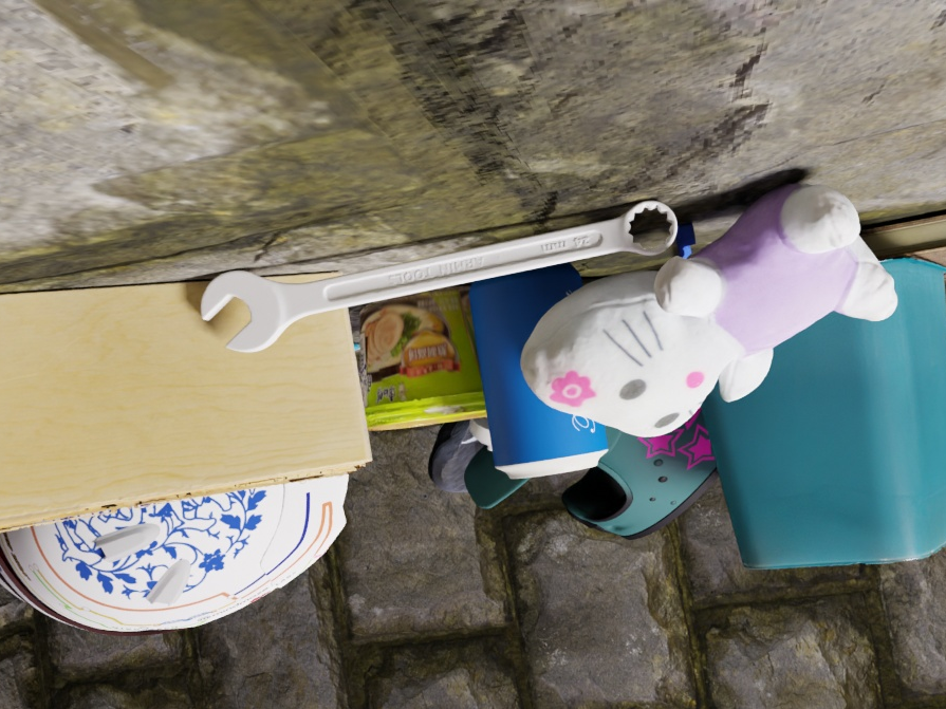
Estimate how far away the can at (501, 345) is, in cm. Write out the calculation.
Opposite edges: (521, 272), (553, 474)
Physical size ≈ 14.1 cm
Apparent size = √((553 - 521)² + (474 - 272)²) = 205 px
Focal length ≈ 970 px
Distance from the camera = focal length · physical size / apparent size = 970 · 14.1 / 205 = 66.7 cm
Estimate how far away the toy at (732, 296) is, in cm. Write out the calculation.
Opposite edges: (543, 402), (865, 241)
Physical size ≈ 21.5 cm
Apparent size = √((865 - 543)² + (402 - 241)²) = 360 px
Distance from the camera = focal length · physical size / apparent size = 970 · 21.5 / 360 = 57.9 cm
